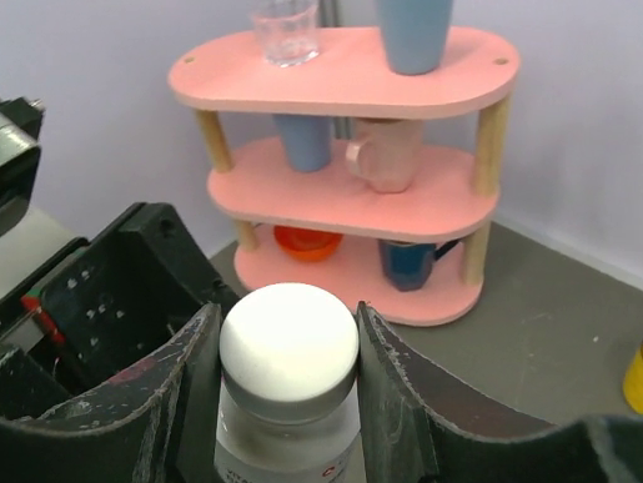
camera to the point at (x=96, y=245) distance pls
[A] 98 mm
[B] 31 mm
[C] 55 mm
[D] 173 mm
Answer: [D] 173 mm
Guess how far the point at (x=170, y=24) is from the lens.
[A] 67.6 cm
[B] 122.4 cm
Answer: [A] 67.6 cm
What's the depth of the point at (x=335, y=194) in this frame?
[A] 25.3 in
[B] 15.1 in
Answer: [A] 25.3 in
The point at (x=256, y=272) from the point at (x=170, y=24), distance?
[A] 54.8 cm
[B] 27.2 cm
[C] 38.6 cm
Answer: [C] 38.6 cm
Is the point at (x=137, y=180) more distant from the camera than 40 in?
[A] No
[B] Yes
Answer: [A] No
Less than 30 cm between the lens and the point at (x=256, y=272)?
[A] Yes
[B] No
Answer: [B] No
